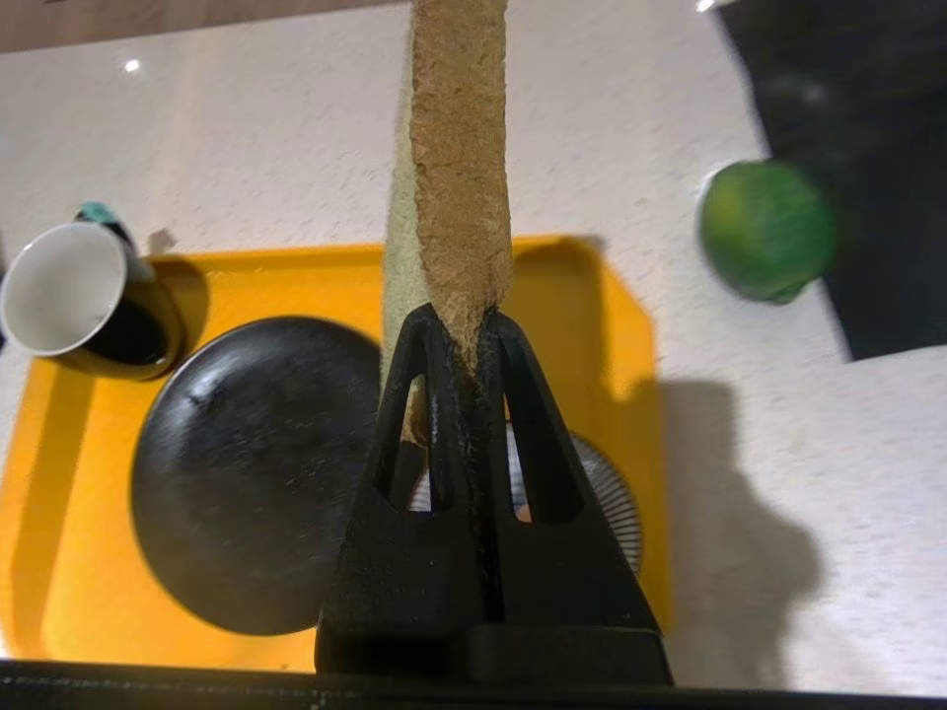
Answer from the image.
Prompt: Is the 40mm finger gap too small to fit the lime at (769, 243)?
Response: Yep

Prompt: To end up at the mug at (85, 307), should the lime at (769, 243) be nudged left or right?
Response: left

